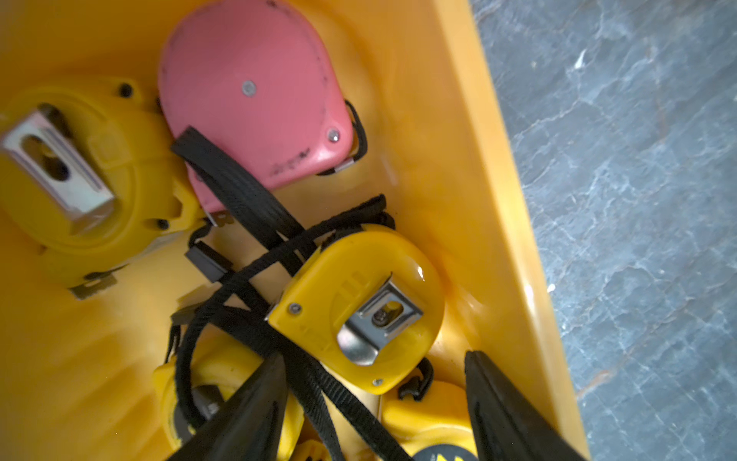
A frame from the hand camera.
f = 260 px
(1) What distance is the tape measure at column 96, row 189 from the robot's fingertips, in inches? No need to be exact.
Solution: 4in
